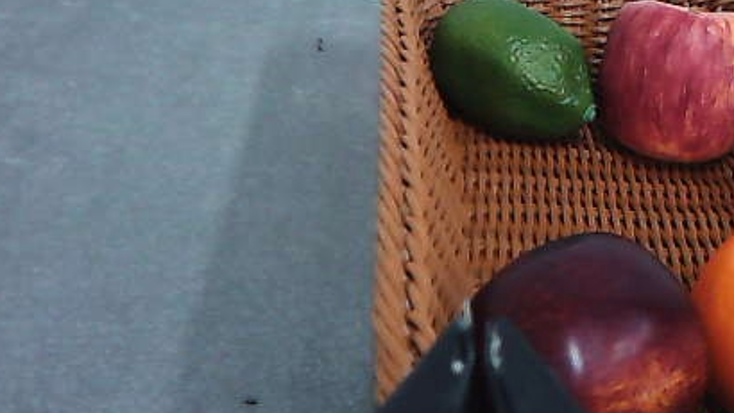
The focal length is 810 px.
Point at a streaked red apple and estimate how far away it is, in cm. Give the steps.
Location: (681, 81)
Endpoints: (669, 159), (692, 9)
Size in pixels = √((692 − 669)² + (159 − 9)²) = 152 px
Physical size ≈ 6.5 cm
Distance from the camera = focal length × physical size ÷ size in pixels = 810 × 6.5 ÷ 152 = 34.6 cm
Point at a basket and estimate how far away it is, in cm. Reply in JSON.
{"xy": [428, 238], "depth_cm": 23.2}
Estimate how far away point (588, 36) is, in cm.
41.5
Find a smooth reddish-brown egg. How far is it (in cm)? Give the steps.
Location: (597, 340)
Endpoints: (528, 252), (694, 407)
Size in pixels = √((694 − 528)² + (407 − 252)²) = 227 px
Physical size ≈ 5.8 cm
Distance from the camera = focal length × physical size ÷ size in pixels = 810 × 5.8 ÷ 227 = 20.7 cm
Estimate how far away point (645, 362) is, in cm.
20.0
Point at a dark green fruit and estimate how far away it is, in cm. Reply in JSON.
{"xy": [514, 65], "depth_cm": 34.9}
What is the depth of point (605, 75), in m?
0.361
